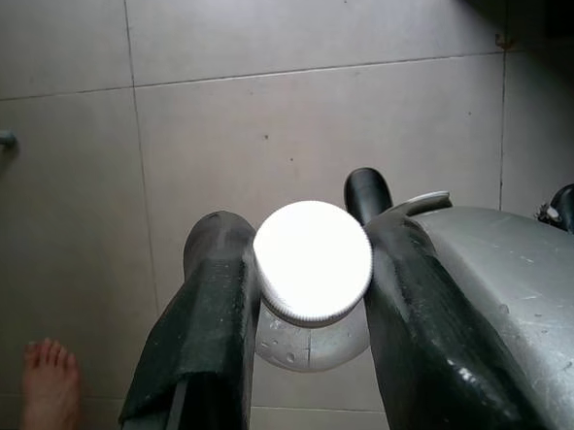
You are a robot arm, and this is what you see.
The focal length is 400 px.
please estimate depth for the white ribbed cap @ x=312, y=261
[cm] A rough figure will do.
9
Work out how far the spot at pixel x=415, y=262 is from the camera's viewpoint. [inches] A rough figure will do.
3
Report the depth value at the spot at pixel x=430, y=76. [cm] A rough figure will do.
61
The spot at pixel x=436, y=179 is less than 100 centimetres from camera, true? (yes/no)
yes
